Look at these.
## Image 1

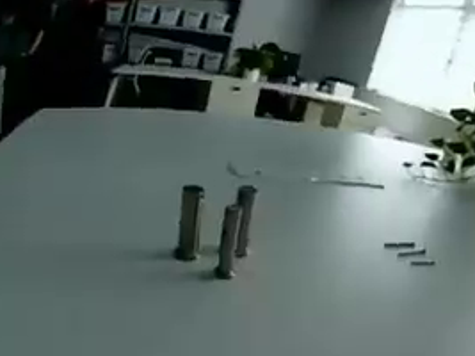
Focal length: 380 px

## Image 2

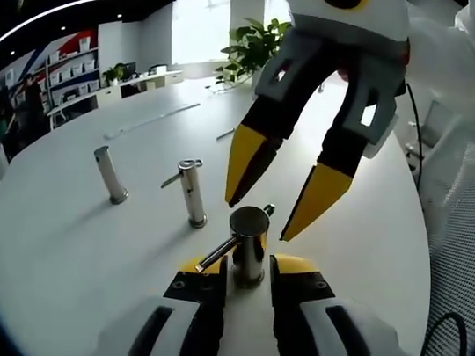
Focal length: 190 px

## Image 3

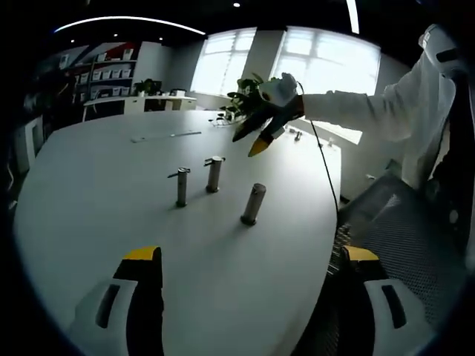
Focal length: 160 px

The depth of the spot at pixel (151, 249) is 0.3 feet.
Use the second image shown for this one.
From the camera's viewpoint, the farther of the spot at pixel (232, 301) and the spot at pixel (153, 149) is the spot at pixel (153, 149).
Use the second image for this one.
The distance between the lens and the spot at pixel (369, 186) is 0.7 feet.
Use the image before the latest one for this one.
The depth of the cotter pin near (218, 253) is 0.3 feet.
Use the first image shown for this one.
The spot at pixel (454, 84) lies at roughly 9.7 feet from the camera.
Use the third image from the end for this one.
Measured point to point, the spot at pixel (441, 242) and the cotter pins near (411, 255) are 0.3 feet apart.
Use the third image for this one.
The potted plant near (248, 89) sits 2.8 feet from the camera.
